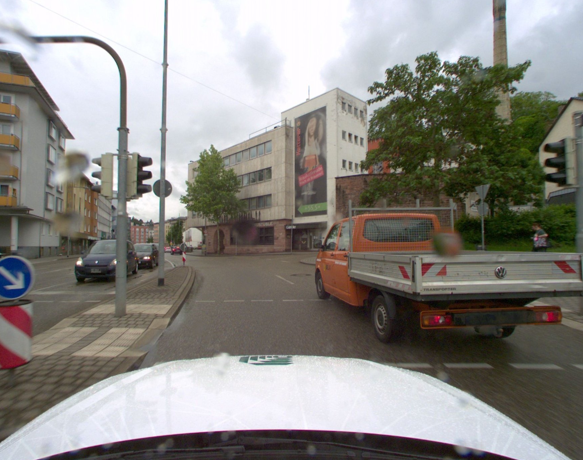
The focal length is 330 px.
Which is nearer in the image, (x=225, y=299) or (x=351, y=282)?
(x=351, y=282)

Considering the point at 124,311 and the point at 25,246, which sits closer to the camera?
the point at 124,311

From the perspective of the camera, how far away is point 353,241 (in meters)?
6.60

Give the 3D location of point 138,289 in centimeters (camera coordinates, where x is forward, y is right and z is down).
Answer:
(943, -465, 179)

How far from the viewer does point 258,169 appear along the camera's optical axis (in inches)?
1629

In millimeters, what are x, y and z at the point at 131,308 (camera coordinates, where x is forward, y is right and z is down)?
(6683, -3456, 1668)

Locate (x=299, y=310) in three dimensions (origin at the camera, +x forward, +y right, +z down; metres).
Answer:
(6.86, 0.14, 1.68)

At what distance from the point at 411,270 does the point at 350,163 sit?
110ft

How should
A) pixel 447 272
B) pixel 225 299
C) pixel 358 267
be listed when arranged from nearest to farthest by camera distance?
pixel 447 272 → pixel 358 267 → pixel 225 299

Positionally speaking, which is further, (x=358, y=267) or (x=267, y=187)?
(x=267, y=187)

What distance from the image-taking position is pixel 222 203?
39216mm

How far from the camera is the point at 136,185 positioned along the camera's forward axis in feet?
19.7

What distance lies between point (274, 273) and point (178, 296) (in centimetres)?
702

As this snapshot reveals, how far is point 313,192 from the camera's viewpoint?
3644cm

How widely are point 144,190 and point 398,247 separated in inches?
186

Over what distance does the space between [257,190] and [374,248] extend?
36616 millimetres

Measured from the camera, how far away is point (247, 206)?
40.3 meters

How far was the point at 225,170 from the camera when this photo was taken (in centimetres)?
4675

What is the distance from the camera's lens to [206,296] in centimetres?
891

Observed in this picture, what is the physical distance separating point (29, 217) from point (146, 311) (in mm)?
31516

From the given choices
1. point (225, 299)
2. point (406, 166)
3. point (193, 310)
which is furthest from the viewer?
point (406, 166)

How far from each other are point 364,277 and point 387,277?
692 mm

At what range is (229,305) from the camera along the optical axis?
7.56 meters
